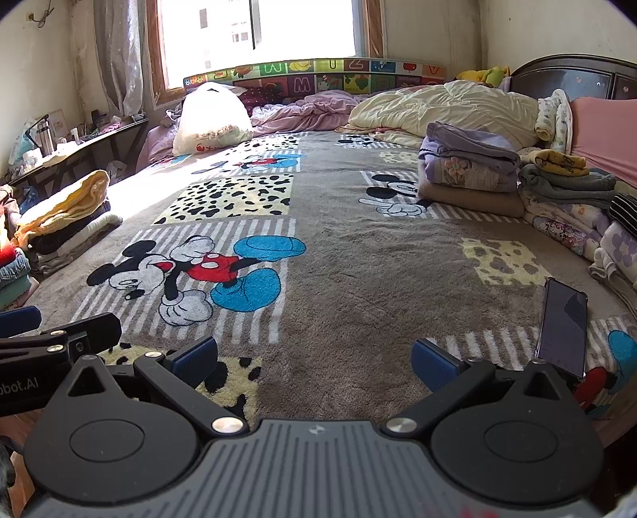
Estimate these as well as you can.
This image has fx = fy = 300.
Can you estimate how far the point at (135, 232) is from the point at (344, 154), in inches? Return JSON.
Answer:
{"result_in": 27.1}
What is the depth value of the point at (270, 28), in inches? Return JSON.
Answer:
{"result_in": 56.9}
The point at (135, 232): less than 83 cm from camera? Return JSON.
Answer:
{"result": true}
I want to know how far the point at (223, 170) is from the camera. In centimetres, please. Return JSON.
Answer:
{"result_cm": 87.6}
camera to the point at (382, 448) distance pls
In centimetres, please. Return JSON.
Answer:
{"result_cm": 5.0}
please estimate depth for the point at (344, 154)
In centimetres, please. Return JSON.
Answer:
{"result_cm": 93.6}
